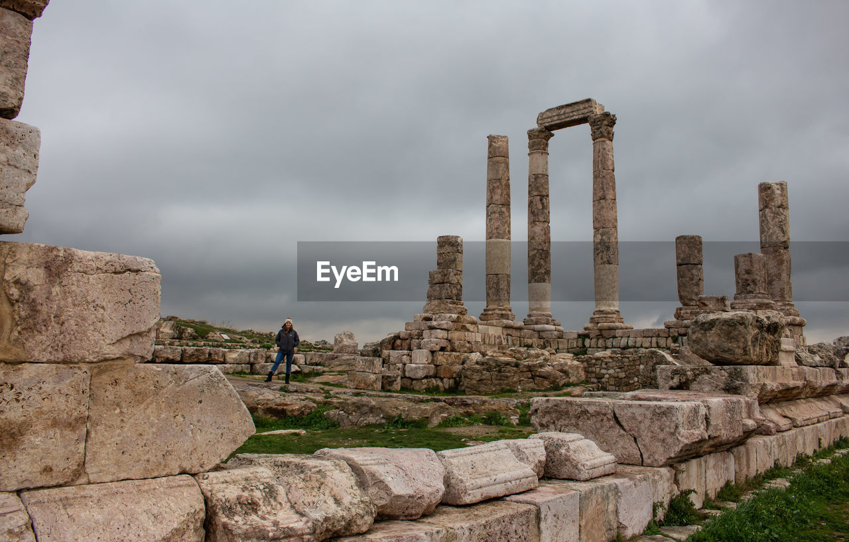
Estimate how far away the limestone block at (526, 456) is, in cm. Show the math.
Endpoints: (500, 440), (542, 477)
Real size ~ 42.0 cm
Apparent size = sqrt((542 - 500)**2 + (477 - 440)**2) = 56 px
Focal length ~ 630 px
Distance = focal length * real size / apparent size = 630 * 42.0 / 56 = 472.5 cm
